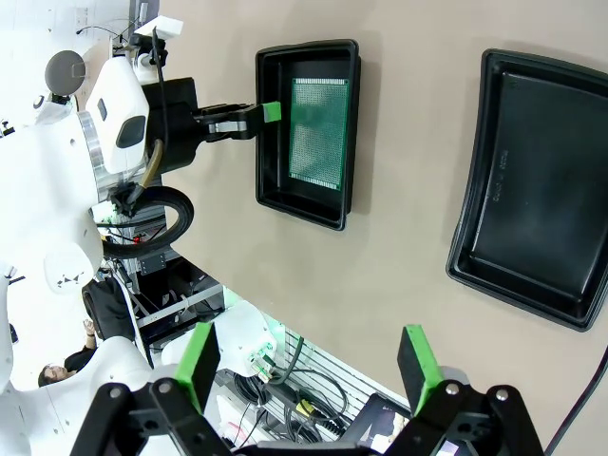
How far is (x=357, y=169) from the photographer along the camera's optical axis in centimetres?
34.5

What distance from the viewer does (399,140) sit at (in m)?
0.30

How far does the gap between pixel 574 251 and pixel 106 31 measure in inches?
133.20

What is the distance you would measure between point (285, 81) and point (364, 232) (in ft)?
0.65

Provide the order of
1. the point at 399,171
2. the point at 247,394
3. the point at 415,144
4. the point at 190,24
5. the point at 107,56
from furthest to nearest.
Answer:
the point at 107,56 > the point at 247,394 > the point at 190,24 > the point at 399,171 > the point at 415,144

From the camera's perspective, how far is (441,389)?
3.72 inches

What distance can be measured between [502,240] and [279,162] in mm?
267

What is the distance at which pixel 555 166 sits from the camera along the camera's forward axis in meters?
0.21

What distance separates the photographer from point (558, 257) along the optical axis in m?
0.22

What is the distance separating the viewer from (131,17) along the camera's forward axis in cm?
235.4

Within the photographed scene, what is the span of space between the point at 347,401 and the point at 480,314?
49.0 centimetres

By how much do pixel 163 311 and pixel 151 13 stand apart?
2.36 metres

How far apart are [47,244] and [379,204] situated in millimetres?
309

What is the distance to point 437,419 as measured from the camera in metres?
0.08

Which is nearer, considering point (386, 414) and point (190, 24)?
point (190, 24)

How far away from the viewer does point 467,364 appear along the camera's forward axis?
310mm

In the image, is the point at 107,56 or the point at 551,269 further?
the point at 107,56

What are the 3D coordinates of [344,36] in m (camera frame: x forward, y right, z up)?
(0.303, 0.043, 0.206)

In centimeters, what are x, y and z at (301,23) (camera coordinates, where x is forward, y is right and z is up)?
(33.2, -0.1, 24.4)

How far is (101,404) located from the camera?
0.273 ft

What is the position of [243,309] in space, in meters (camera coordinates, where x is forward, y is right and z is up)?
(0.807, -0.143, -0.172)

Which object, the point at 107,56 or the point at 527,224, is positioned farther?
the point at 107,56

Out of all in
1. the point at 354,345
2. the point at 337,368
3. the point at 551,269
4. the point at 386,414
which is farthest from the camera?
the point at 337,368
